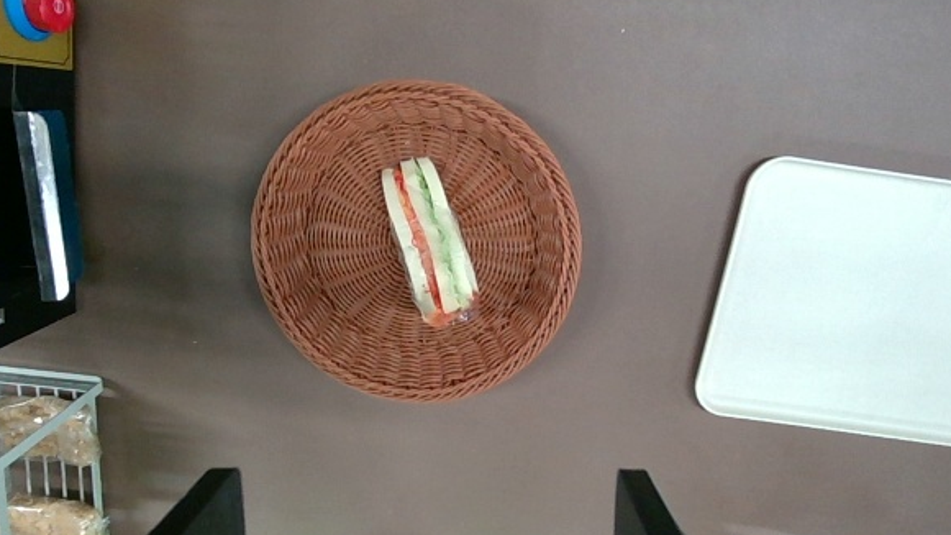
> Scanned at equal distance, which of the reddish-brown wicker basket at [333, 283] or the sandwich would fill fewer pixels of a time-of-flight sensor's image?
the sandwich
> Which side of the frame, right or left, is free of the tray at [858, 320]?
left
